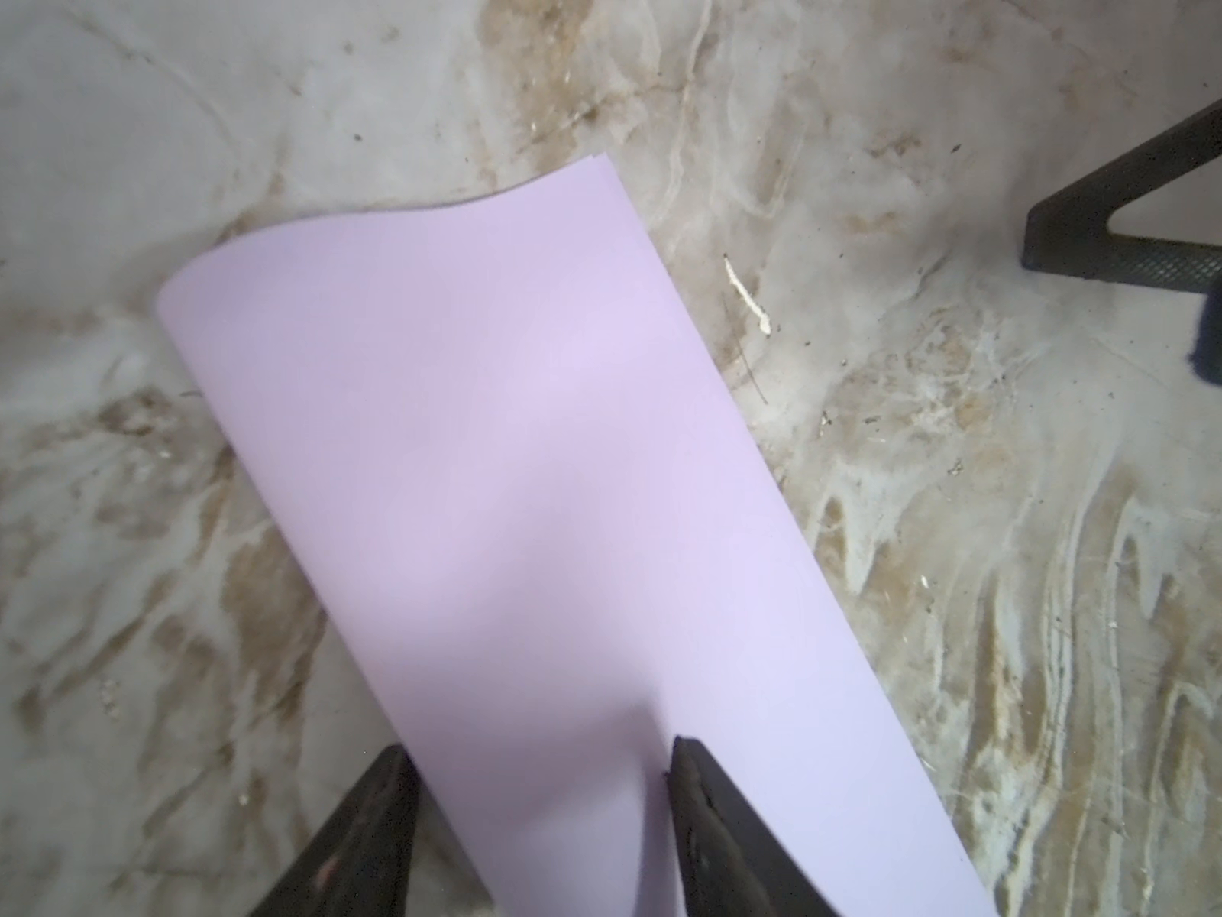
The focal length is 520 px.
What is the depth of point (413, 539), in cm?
9.8
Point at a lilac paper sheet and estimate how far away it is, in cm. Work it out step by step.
Location: (460, 383)
Endpoints: (378, 698), (778, 491)
Size in pixels = √((778 - 378)² + (698 - 491)²) = 450 px
True size ≈ 9.4 cm
Distance = focal length × true size / size in pixels = 520 × 9.4 / 450 = 10.9 cm
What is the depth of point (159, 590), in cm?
9.0
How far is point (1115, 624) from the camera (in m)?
0.139
